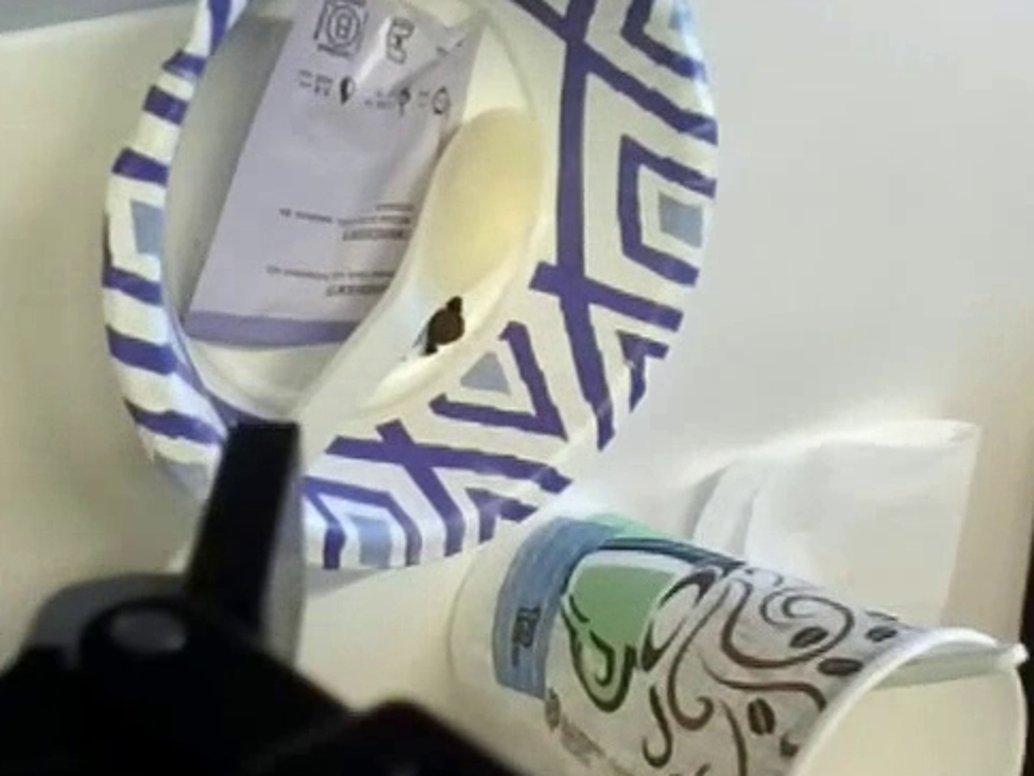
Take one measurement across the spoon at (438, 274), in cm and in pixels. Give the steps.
Real size ~ 7.5 cm
Edges: (363, 405), (528, 118)
Size in pixels = sqrt((528 - 363)**2 + (405 - 118)**2) = 331 px
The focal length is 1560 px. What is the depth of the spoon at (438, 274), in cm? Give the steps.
Distance = focal length * real size / size in pixels = 1560 * 7.5 / 331 = 35.3 cm
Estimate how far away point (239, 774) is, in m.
0.094
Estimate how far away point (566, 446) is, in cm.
34.4
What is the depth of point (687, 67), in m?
0.333
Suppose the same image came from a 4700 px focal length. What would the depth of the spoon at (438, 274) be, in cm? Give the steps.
Distance = focal length * real size / size in pixels = 4700 * 7.5 / 331 = 106.5 cm
